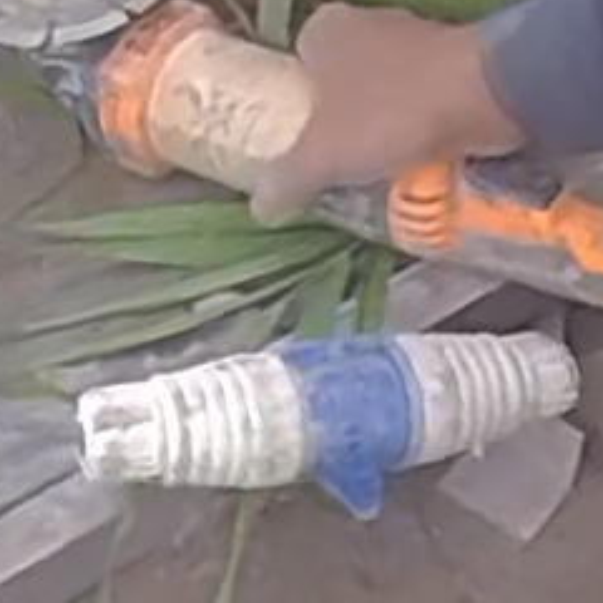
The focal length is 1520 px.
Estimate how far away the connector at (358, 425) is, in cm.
56.7
